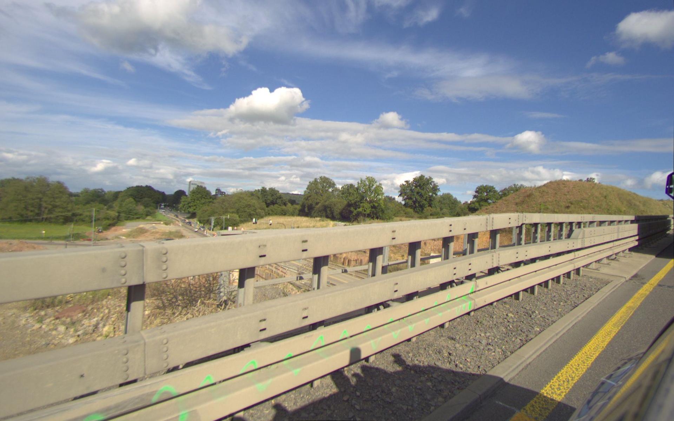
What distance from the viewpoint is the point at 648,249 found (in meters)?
13.0

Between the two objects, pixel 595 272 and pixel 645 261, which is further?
pixel 645 261

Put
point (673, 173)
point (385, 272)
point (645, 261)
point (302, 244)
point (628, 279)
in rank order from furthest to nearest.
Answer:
point (302, 244), point (385, 272), point (673, 173), point (645, 261), point (628, 279)

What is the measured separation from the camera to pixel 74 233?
68.8m

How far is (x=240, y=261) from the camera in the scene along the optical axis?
52.6 metres

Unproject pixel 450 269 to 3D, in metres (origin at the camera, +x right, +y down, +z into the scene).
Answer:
(15.40, 7.89, 45.55)

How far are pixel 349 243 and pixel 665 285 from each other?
219 ft

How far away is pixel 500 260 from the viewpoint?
4242 cm

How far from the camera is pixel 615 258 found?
10.1 meters

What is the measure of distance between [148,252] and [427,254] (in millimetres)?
57805

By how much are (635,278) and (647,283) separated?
0.64 m

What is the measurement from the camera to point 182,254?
56733 millimetres

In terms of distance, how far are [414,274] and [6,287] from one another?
1465 inches

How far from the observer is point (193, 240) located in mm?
77947

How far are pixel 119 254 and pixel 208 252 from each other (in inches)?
543

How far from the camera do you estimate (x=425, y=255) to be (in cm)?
543

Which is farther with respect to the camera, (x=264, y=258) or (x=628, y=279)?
(x=264, y=258)

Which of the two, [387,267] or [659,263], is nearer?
[659,263]

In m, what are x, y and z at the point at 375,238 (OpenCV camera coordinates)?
(8.97, 6.59, 73.69)

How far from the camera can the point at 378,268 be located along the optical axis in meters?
46.6

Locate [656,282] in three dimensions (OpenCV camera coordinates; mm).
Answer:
(6697, 1512, 7197)

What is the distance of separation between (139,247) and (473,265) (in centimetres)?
5615

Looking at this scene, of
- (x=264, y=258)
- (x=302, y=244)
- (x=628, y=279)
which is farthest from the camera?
(x=302, y=244)
